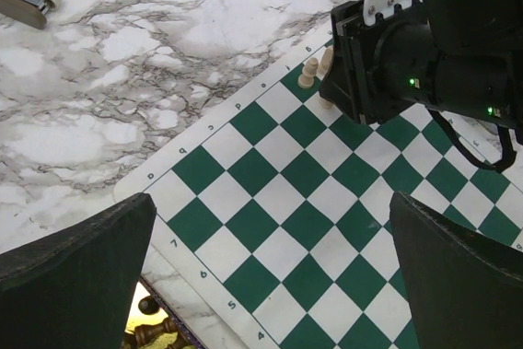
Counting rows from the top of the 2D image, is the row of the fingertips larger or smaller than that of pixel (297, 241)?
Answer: smaller
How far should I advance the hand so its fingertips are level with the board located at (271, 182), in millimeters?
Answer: 146 mm
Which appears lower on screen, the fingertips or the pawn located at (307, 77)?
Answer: the fingertips
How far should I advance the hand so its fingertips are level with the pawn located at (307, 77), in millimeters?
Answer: 256 mm
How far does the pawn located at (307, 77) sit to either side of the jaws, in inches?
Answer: right by 1.1 in
